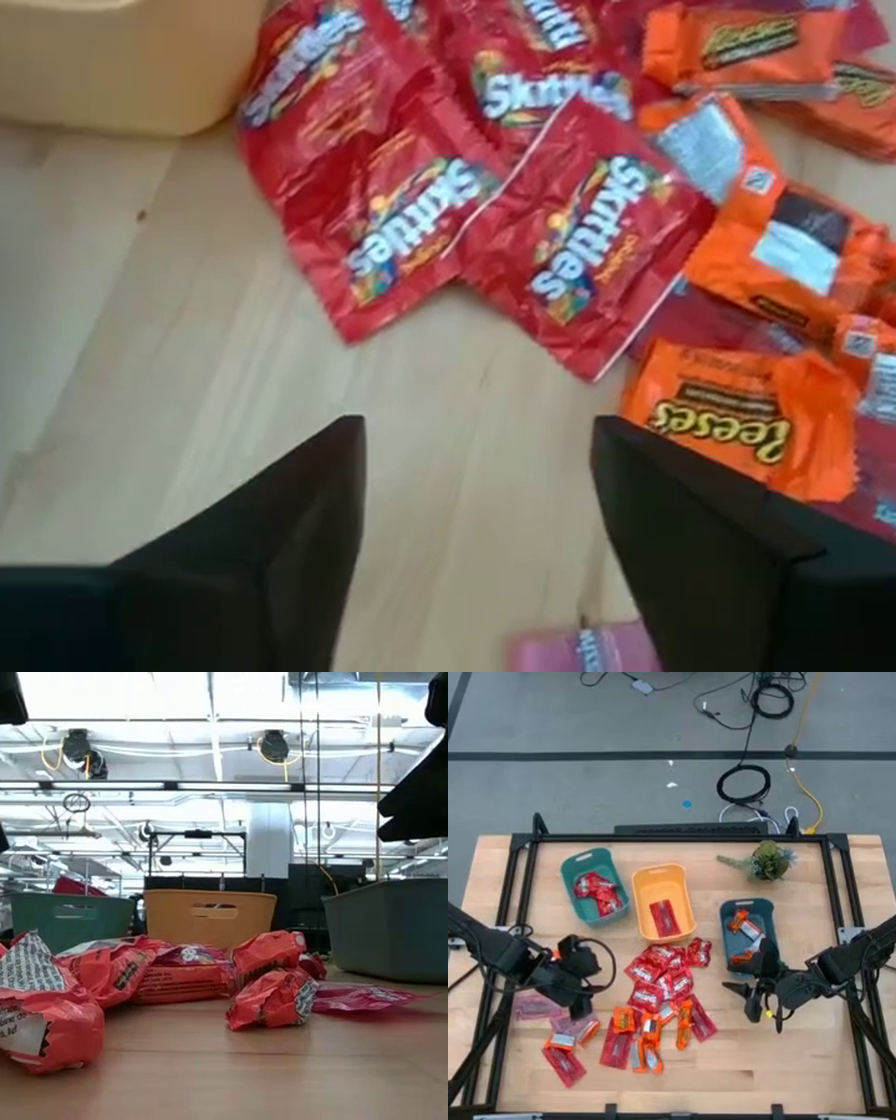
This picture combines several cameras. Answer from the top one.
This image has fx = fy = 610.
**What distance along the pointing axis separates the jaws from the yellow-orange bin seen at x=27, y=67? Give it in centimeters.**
Around 10.8 cm to go.

